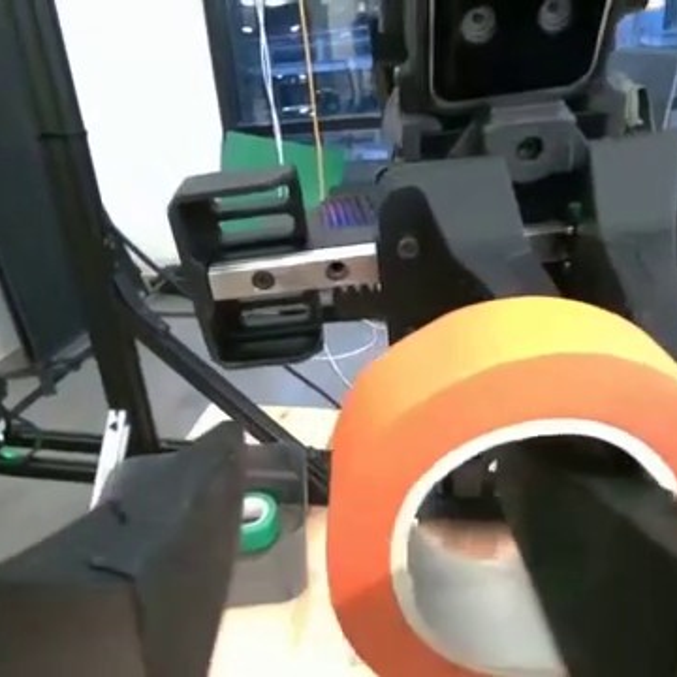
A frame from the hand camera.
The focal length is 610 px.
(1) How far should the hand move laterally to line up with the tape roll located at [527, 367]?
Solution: right 15 mm
